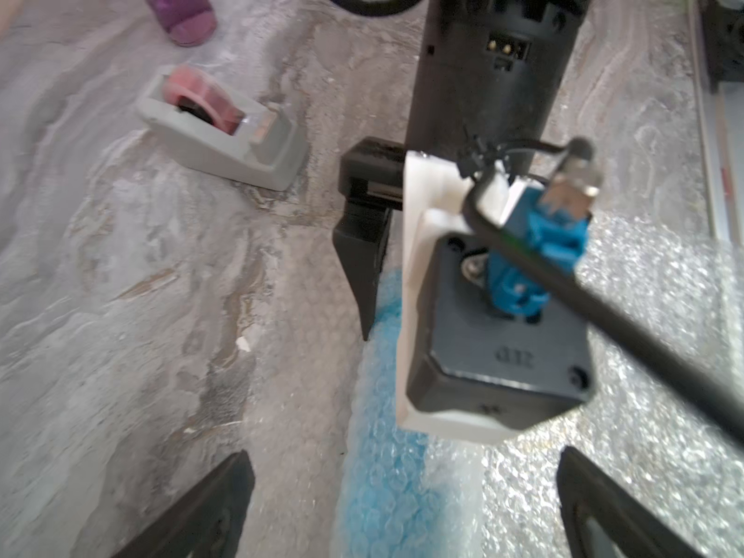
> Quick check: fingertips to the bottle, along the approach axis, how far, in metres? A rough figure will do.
0.32 meters from the fingertips.
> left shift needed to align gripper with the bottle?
Yes
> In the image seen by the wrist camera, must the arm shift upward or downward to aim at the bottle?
Up from the camera's view.
